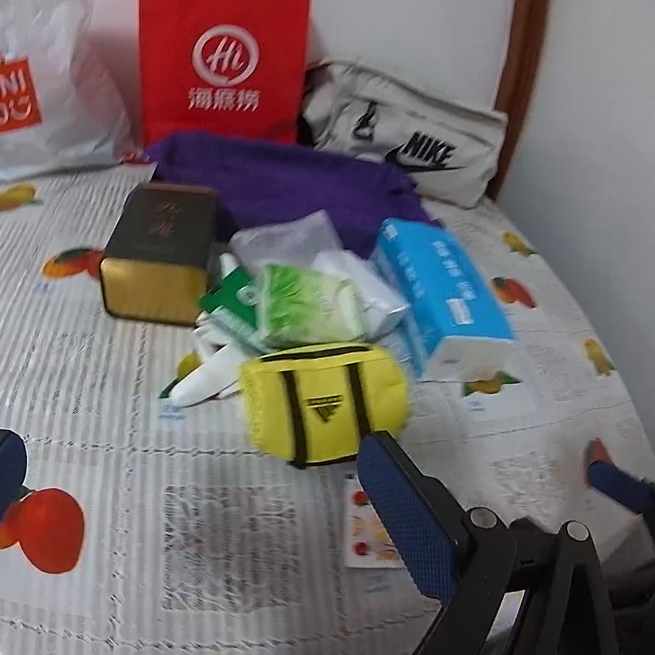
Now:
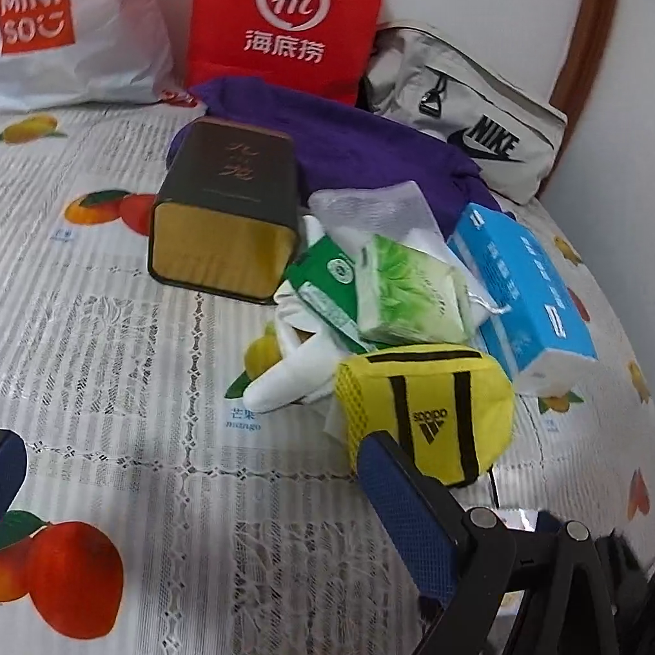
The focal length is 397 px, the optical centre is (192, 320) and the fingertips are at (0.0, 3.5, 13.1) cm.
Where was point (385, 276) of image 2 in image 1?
[276, 295]
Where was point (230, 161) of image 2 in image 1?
[158, 219]
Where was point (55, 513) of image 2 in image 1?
[37, 483]
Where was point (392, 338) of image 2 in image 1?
[287, 342]
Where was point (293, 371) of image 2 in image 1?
[208, 374]
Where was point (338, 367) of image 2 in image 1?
[240, 368]
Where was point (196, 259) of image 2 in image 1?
[138, 298]
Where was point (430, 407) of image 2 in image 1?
[325, 394]
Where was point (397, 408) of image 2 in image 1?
[289, 395]
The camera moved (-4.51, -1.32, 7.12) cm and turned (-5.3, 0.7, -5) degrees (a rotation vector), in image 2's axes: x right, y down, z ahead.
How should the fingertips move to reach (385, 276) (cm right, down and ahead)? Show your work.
Same point in image 1: (276, 295)
Lens distortion: too large to triangulate
Estimated depth ~ 18.5 cm
Right of the camera ~ 9.8 cm
Down from the camera ~ -2.2 cm
From the fingertips = (right, down, depth) - fingertips = (9.8, -2.2, 18.5) - (0.0, 3.5, 13.1) = (9.8, -5.7, 5.4) cm
Is that point where the fingertips would close? no
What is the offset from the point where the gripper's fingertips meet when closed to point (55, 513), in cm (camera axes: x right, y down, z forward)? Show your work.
Same point in image 1: (37, 483)
Lens distortion: large, but it has little effect on this depth
Corrected for the turn = (37, 483) rotated by (5.3, -0.7, 5) degrees = (25, 429)
Shift in y = 429 - 513 = -84 px
Pixels from centre = 429 - 320 = 109 px
Depth = (focal length * move down - pixels from centre * move ahead) / shift = (397 * (-1.32) - 109 * 7.12) / (-84) = (-524.04 - 776.08) / (-84) = -1300.12 / (-84) = 15.5 cm
Right of the camera ~ -6.2 cm
Down from the camera ~ 8.6 cm
From the fingertips = (right, down, depth) - fingertips = (-6.2, 8.6, 15.5) - (0.0, 3.5, 13.1) = (-6.2, 5.1, 2.4) cm
Is that point where the fingertips would close? no
